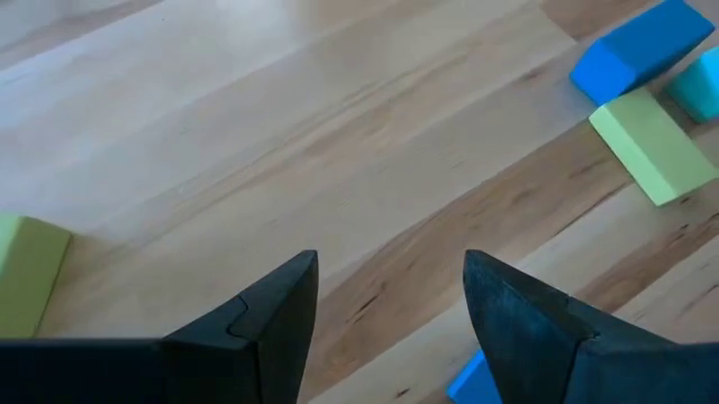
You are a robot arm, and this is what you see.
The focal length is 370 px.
depth separation the point at (355, 379) to the point at (324, 208): 2.8 centimeters
the point at (279, 170)–the point at (240, 88) distance: 6.1 centimeters
the point at (240, 88) depth value: 22.0 centimeters
the point at (560, 274) depth estimate: 18.1 centimeters
distance from camera to the point at (487, 64): 22.4 centimeters
Distance (the point at (487, 64), the point at (560, 274)): 13.1 centimeters
